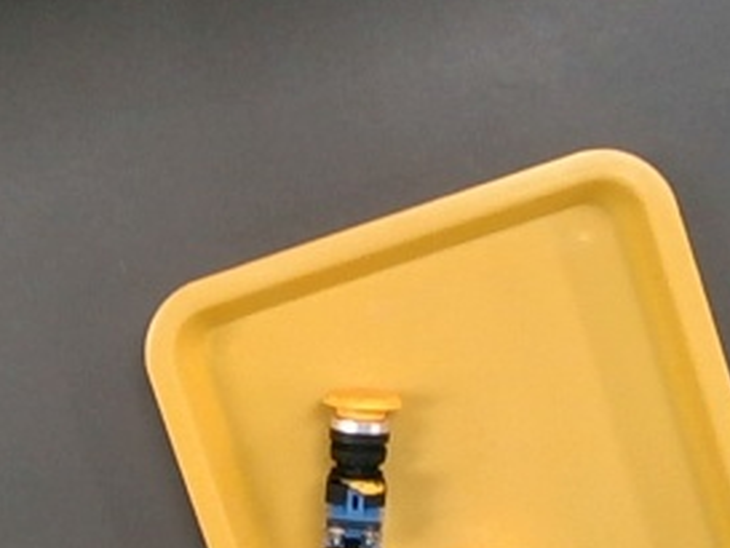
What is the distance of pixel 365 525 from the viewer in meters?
0.49

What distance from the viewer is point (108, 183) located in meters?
0.54

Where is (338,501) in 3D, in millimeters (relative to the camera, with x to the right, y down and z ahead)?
(-13, 110, 494)

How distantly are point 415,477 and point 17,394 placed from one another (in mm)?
215

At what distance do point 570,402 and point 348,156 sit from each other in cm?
16.8

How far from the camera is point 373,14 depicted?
0.54 m

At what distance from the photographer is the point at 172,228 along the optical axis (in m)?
0.54

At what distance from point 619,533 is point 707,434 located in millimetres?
67

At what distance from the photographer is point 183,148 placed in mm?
537

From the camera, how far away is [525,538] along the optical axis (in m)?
0.53

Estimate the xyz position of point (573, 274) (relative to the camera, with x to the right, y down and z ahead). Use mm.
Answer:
(103, 1, 531)

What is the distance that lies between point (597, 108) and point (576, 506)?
201mm

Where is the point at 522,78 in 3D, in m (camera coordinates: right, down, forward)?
(0.077, -0.096, 0.536)

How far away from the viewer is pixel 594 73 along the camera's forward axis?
53.6cm

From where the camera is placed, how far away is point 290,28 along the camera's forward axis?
537 millimetres

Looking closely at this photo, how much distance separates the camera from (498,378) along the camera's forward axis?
53.1cm

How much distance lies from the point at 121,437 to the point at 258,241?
126 mm

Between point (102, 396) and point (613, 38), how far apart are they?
0.32 metres
